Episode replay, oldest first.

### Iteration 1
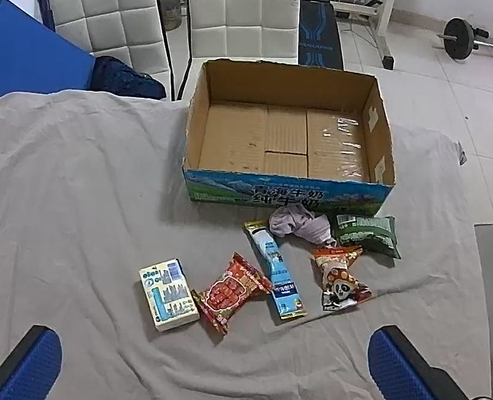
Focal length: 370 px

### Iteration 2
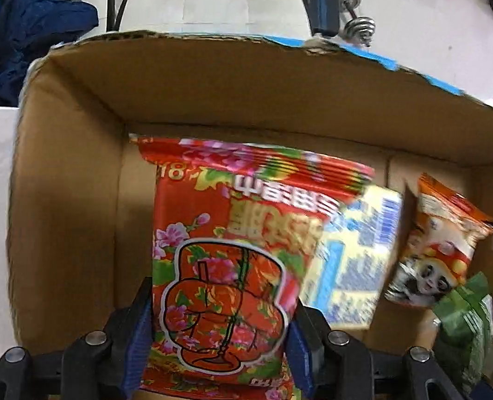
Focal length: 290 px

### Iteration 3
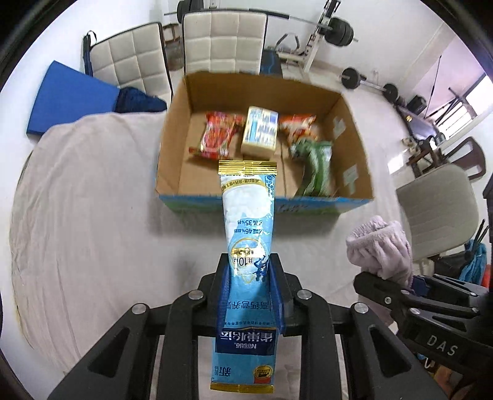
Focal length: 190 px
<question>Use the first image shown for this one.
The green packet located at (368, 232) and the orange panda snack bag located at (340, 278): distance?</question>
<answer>As the crow flies, the green packet located at (368, 232) to the orange panda snack bag located at (340, 278) is 0.091 meters.</answer>
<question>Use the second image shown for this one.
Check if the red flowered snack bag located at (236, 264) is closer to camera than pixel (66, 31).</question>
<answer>yep</answer>
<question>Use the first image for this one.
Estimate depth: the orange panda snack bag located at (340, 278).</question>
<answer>The camera sees the orange panda snack bag located at (340, 278) at a depth of 0.545 meters.</answer>
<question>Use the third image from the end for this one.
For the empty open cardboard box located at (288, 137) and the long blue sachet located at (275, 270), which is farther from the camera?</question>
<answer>Comparing the empty open cardboard box located at (288, 137) with the long blue sachet located at (275, 270), the object at greater depth is the empty open cardboard box.</answer>
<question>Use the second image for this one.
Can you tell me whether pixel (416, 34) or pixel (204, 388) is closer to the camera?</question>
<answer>Of pixel (416, 34) and pixel (204, 388), the lower depth value goes to pixel (204, 388).</answer>
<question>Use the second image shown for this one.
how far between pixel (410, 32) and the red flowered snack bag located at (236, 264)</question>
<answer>Measured in 3D, the distance from pixel (410, 32) to the red flowered snack bag located at (236, 264) is 1.528 meters.</answer>
